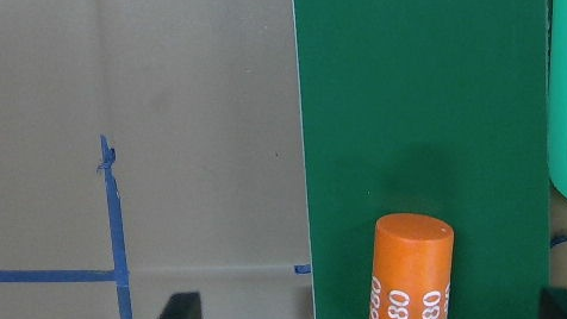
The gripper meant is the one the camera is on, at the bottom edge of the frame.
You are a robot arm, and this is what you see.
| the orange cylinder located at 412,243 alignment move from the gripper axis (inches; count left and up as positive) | (-1.4, -1.3) |
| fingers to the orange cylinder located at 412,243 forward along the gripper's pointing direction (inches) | 5.7 |
